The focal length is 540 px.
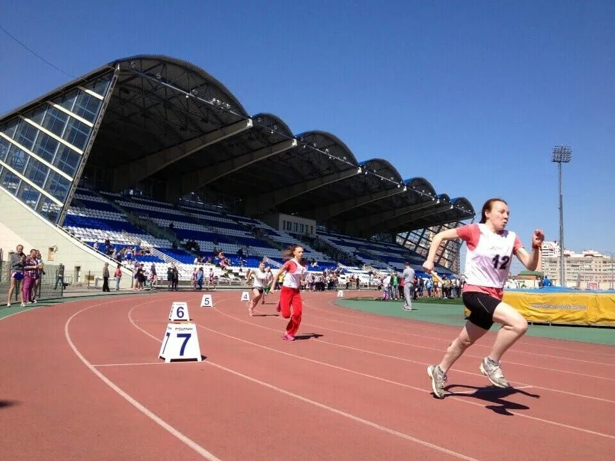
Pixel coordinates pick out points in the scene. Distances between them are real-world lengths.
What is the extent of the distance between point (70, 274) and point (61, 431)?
29817 mm

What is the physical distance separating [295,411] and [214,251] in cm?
4381

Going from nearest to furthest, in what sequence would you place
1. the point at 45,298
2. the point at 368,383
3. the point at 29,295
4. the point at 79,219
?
the point at 368,383 < the point at 29,295 < the point at 45,298 < the point at 79,219

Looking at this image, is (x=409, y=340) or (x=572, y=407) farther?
(x=409, y=340)

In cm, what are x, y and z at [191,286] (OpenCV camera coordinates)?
(-822, 396, 3838)

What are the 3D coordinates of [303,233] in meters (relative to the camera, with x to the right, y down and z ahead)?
(-0.46, 0.37, 70.50)

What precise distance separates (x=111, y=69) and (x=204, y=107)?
27.8 feet

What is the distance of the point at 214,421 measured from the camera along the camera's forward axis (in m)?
4.64

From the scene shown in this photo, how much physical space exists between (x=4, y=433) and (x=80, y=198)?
43.1 metres

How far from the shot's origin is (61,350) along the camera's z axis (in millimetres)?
8516

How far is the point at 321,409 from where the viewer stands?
5.21 meters

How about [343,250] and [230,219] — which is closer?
[230,219]

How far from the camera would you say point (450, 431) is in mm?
4551

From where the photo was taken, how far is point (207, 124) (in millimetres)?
43594

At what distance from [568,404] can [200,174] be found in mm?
50967

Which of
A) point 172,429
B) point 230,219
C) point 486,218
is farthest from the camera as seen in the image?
point 230,219

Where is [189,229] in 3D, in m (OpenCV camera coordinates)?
(-10.93, -0.09, 50.22)

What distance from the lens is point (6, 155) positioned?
37.3 m

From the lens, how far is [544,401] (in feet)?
19.2

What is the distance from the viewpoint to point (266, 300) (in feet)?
88.1

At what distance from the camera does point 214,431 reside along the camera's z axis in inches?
171

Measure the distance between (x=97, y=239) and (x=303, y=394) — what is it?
34244 mm

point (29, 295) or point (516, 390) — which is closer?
point (516, 390)
